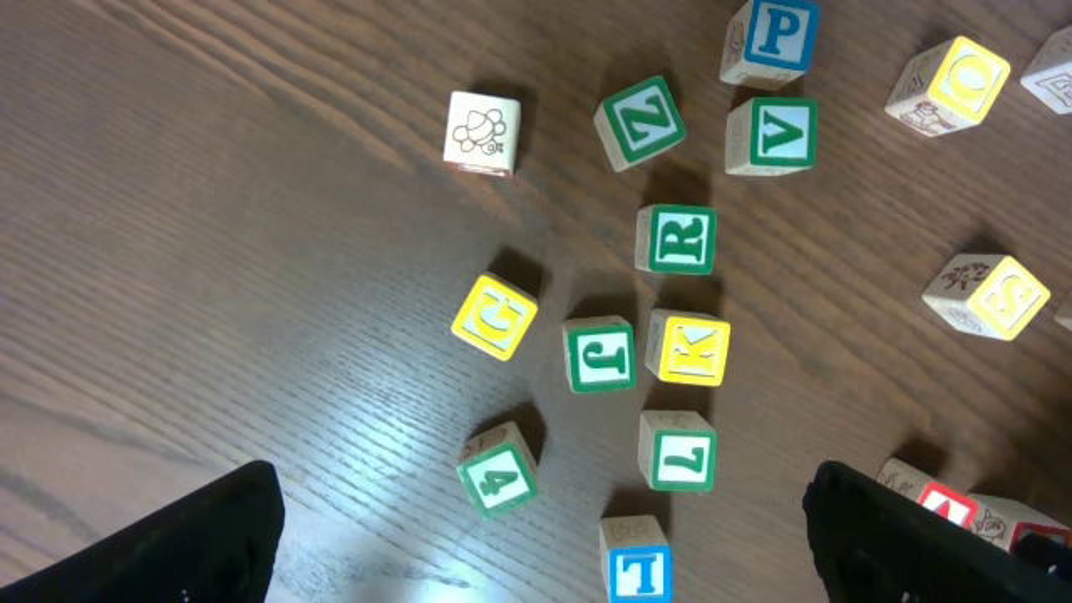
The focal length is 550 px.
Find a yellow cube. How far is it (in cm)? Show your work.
Pixel: (496, 315)
Edge pixels: (477, 348), (512, 286)
Span in pixels = sqrt((512 - 477)^2 + (348 - 286)^2) = 71 px
Physical span ≈ 3.2 cm
Distance = focal length * physical span / span in pixels = 550 * 3.2 / 71 = 24.8 cm
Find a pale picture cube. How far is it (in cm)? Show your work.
Pixel: (481, 116)
Edge pixels: (477, 173), (487, 97)
Span in pixels = sqrt((487 - 477)^2 + (173 - 97)^2) = 77 px
Physical span ≈ 3.3 cm
Distance = focal length * physical span / span in pixels = 550 * 3.3 / 77 = 23.6 cm
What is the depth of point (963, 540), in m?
0.066
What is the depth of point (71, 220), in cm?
26.5
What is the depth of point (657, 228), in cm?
24.3
